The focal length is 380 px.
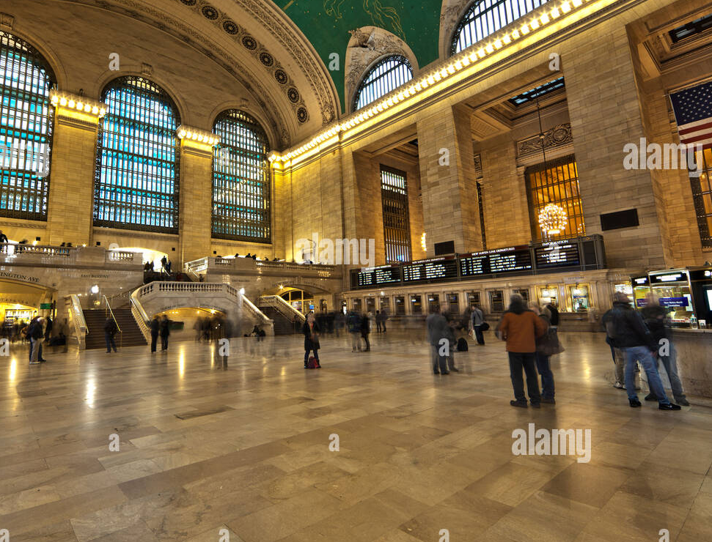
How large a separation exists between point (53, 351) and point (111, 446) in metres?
13.7

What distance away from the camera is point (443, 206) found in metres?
22.5

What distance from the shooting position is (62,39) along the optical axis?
24731mm

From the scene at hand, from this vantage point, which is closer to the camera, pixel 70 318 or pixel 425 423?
pixel 425 423

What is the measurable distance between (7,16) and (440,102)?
27284 millimetres

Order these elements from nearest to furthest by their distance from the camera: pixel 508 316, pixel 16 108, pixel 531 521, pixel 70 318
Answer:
1. pixel 531 521
2. pixel 508 316
3. pixel 70 318
4. pixel 16 108

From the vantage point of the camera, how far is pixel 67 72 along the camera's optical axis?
2452 centimetres

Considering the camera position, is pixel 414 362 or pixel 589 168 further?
pixel 589 168

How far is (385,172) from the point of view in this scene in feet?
117

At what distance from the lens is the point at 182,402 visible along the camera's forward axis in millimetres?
5224

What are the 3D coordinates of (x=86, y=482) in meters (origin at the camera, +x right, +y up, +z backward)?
(-2.04, -1.61, -2.65)

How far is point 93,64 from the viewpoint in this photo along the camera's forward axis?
25653 mm

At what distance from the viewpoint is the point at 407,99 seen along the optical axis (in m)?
25.4

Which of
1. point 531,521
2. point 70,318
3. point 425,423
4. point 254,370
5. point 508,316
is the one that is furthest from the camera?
point 70,318

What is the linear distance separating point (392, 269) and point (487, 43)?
43.9ft

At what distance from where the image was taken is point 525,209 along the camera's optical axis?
26.6 meters

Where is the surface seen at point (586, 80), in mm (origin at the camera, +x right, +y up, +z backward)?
(10623, 8798, -18579)

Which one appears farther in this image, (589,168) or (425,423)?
(589,168)

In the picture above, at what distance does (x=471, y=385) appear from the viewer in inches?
246

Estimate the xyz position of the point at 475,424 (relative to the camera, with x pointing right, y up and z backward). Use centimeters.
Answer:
(129, -170, -411)

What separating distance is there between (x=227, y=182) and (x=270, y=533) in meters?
32.6

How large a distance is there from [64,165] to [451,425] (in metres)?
28.9

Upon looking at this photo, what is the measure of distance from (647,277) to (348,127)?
25.4m
